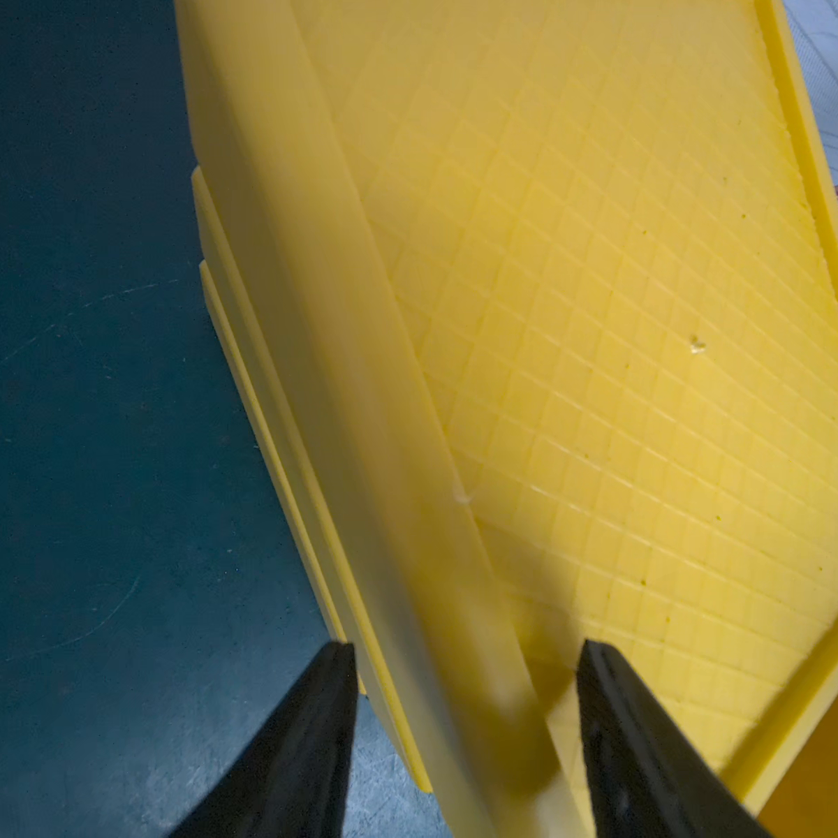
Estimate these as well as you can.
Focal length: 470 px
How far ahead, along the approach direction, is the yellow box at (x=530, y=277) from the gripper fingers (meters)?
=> Looks like 0.036 meters.
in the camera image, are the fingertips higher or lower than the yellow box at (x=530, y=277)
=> In the camera image, the fingertips appear lower than the yellow box at (x=530, y=277).
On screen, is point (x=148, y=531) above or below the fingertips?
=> In the camera image, point (x=148, y=531) is above the fingertips.
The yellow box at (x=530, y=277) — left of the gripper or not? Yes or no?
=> No.
